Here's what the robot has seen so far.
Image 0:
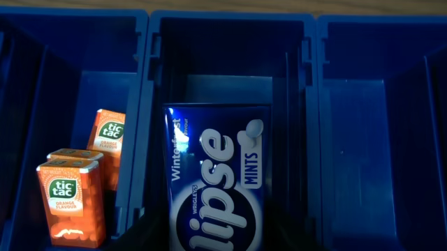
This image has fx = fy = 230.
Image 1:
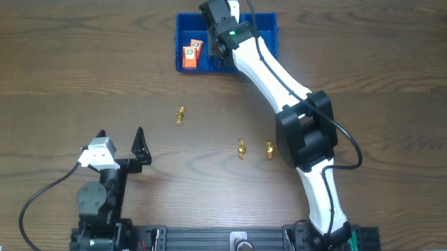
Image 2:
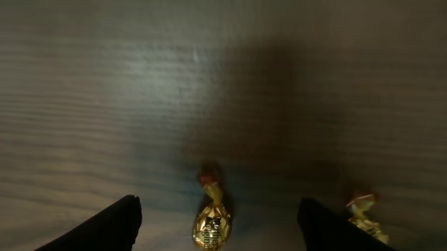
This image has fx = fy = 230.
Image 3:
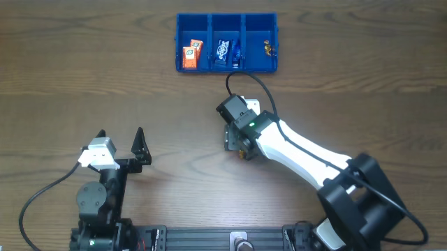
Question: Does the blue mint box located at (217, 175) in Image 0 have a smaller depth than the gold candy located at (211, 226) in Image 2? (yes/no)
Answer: Yes

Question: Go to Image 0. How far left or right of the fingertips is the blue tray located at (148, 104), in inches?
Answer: Left by 1.7 inches

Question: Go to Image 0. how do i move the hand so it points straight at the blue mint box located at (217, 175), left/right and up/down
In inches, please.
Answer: Left by 0.1 inches; up by 1.1 inches

